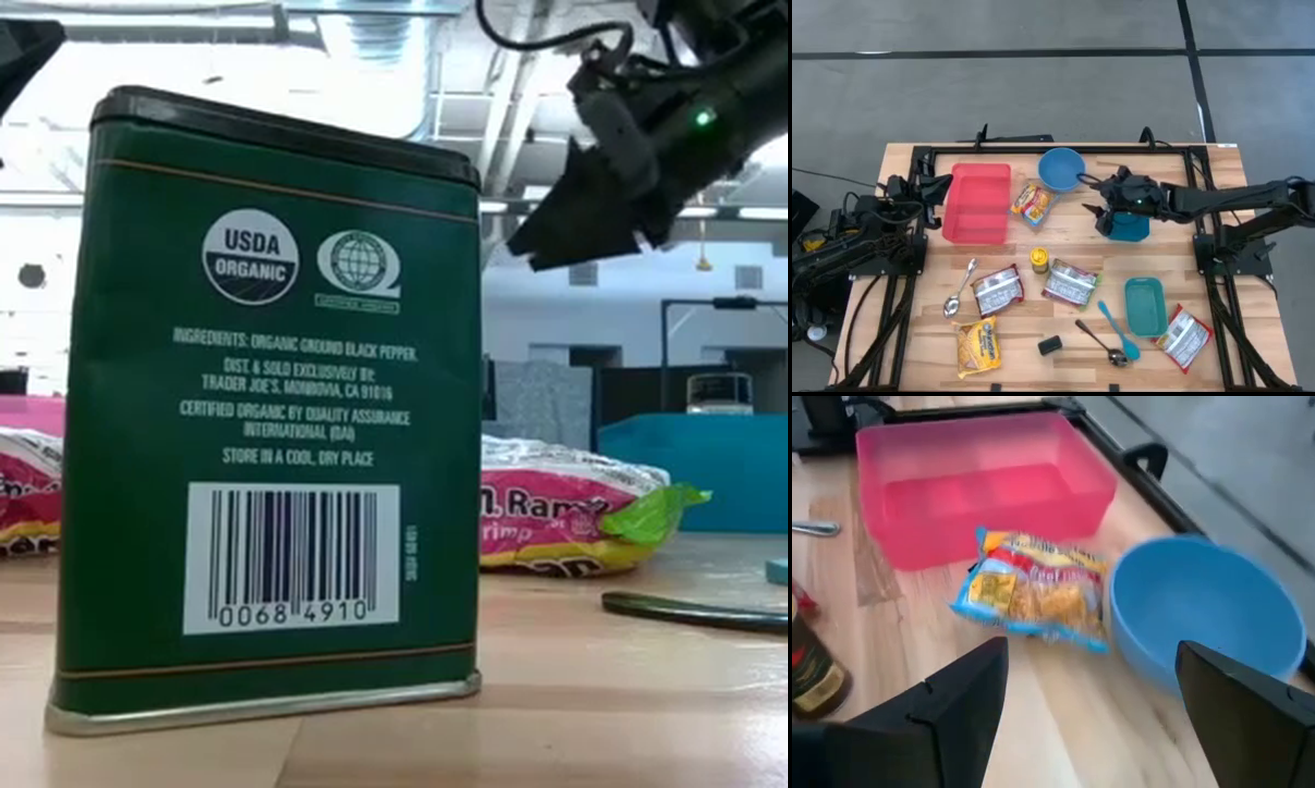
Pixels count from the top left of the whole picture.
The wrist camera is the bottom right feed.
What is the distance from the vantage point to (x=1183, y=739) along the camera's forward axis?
0.896ft

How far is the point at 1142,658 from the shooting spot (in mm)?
247

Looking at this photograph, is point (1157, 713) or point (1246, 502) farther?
point (1246, 502)

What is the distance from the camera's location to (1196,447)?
2.575 m

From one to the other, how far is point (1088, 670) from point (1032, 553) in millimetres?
113

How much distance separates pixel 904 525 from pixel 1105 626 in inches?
8.06

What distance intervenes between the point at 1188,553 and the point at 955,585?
0.227 meters

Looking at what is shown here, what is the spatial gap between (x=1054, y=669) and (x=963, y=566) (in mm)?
151

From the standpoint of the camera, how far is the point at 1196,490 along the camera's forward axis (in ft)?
7.209

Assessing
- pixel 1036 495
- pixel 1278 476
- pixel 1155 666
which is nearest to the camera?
pixel 1155 666

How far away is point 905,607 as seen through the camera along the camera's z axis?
13.19 inches

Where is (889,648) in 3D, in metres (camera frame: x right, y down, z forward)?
(-0.140, 0.049, 0.305)

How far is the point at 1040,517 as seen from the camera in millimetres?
370

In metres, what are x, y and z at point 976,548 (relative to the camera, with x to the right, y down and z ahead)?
(-0.080, -0.045, 0.372)

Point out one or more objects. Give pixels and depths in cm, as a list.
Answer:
- blue bowl [1208, 631]: 32.7 cm
- pink bin [985, 489]: 46.9 cm

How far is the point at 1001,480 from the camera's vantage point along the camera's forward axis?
0.485m

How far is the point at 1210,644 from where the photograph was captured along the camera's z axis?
320 millimetres

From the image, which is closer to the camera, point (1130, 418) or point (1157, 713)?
point (1157, 713)
